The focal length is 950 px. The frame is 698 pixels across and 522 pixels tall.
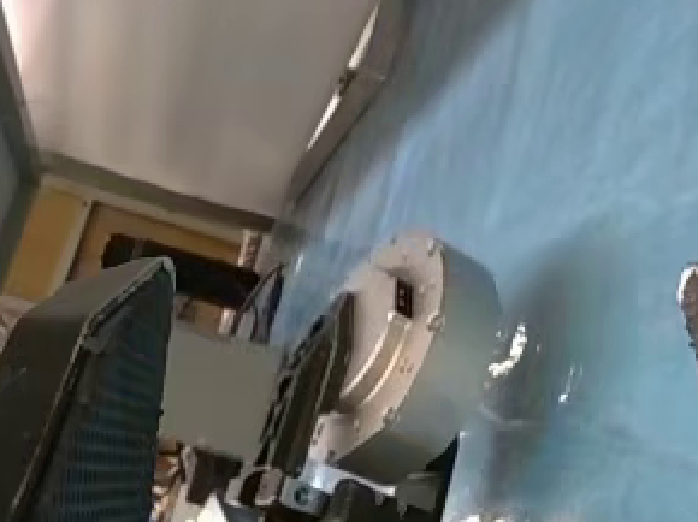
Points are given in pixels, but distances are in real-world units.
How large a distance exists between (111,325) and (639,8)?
0.326 meters

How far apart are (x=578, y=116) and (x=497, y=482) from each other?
0.492ft

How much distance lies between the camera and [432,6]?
790 mm

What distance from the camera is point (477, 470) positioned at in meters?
0.382

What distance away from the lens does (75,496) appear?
7.2 centimetres

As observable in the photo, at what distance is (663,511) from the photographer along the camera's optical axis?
25.5 centimetres

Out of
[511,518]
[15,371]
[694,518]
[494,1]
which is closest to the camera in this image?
[15,371]

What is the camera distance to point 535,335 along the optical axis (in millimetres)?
367

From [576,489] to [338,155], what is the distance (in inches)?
32.76

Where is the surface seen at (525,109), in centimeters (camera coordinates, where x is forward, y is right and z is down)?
(46.7, 8.7, -7.5)

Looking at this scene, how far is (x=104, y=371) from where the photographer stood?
0.077 meters

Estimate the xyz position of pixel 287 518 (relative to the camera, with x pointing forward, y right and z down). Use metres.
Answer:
(0.304, -0.019, 0.081)

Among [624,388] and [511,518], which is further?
[511,518]

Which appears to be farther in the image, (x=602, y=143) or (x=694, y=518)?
(x=602, y=143)

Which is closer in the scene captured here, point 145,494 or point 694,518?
point 145,494

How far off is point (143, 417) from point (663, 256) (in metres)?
0.232

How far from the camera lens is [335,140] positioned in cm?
113.0

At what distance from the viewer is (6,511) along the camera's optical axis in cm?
6.4

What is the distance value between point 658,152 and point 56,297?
0.863 feet

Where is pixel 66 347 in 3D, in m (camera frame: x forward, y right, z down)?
(0.077, -0.023, 0.007)

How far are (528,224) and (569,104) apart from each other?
54 mm

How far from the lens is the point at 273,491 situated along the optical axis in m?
0.305

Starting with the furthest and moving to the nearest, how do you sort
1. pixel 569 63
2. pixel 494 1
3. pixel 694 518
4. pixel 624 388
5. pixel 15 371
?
pixel 494 1 → pixel 569 63 → pixel 624 388 → pixel 694 518 → pixel 15 371
